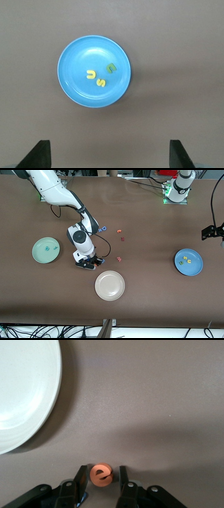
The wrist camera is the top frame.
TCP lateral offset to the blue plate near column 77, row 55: 116 millimeters to the left.
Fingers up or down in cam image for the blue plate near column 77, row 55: Up.
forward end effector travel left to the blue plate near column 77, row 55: 398 millimeters.
